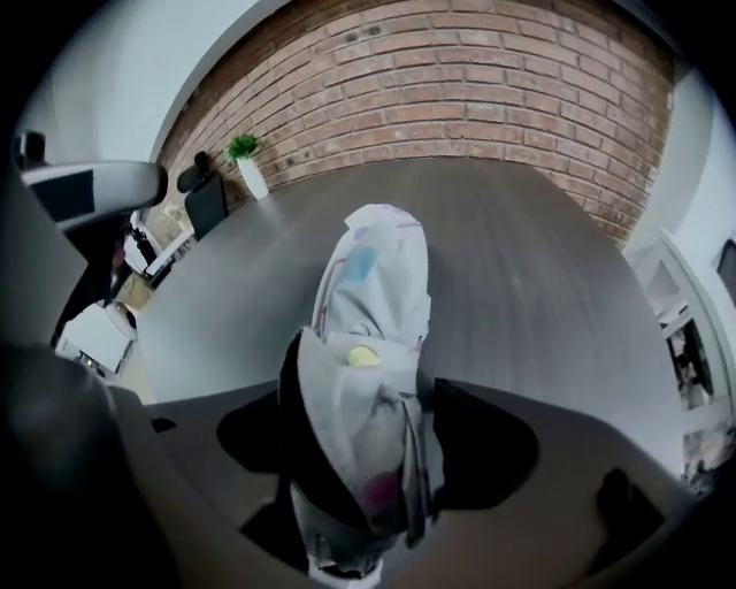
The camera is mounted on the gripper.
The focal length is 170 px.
pixel 328,140 depth value (cm) = 52
pixel 424,228 depth estimate (cm) = 22
more distant of pixel 498,257 / pixel 345,192 = pixel 345,192
pixel 313,136 depth from viewpoint (cm) = 51
distance from camera to pixel 363,200 (cm) = 33
3D distance between pixel 498,257 and pixel 531,308 (cm) = 7
pixel 531,308 depth from viewpoint (cm) = 12
